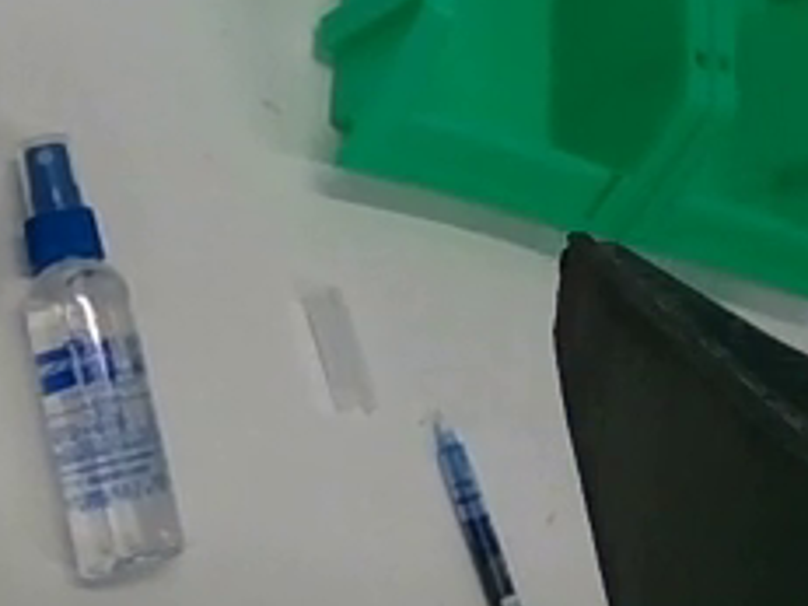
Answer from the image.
> open gripper how much for the bottle? Roughly is fine.
3 cm
> I want to know how far the blue pen near (452,457) is from the bottle near (103,432). Roughly is fine.
14 cm
> How long is the bottle in reality? Roughly is fine.
13 cm
> So which is further, the bottle or the blue pen?
The blue pen
